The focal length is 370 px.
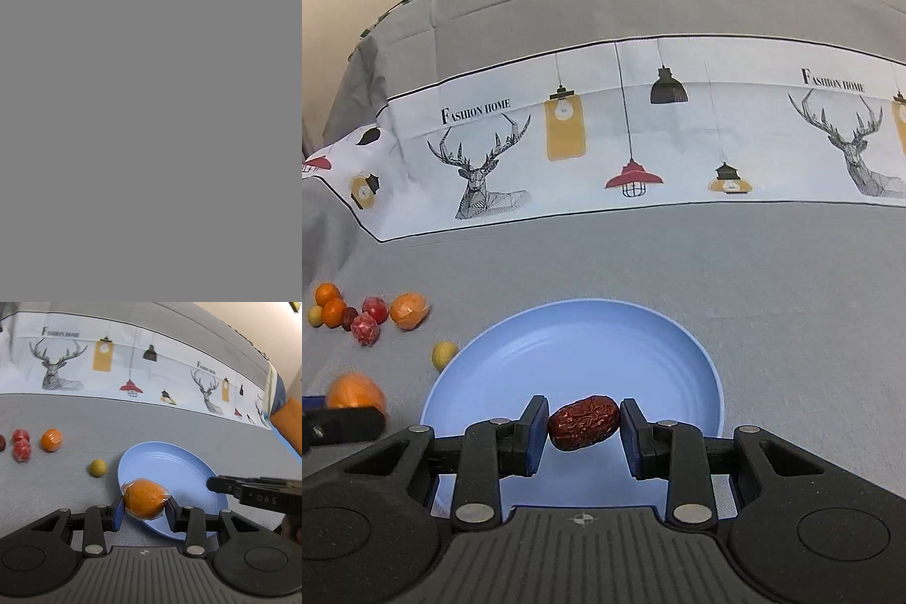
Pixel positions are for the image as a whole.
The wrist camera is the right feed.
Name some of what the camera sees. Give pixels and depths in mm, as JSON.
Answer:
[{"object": "blue plate", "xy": [687, 344], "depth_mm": 252}, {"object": "grey cloth", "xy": [785, 285], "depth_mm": 320}, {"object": "wrinkled red date", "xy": [585, 422], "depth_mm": 136}]

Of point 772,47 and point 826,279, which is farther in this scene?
point 772,47

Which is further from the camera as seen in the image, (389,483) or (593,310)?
(593,310)

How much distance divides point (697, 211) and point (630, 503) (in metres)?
0.36

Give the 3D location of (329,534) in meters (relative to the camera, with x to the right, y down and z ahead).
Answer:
(-0.043, 0.036, 0.037)

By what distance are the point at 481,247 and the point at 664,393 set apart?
1.048 ft

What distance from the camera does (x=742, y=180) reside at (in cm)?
48.4

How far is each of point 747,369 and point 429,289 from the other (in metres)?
0.35

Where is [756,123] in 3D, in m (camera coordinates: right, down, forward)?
(0.238, -0.278, 0.491)

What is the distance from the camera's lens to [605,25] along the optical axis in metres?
0.48

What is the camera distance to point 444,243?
487 mm

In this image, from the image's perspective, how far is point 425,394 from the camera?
0.909 ft

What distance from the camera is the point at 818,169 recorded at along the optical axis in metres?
0.47

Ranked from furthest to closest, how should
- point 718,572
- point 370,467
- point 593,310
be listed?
point 593,310 → point 370,467 → point 718,572

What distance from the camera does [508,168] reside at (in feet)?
1.83

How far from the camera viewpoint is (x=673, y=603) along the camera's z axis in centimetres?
3.5

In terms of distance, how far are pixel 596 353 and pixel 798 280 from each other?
20.7 cm

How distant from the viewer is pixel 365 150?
53.2 cm
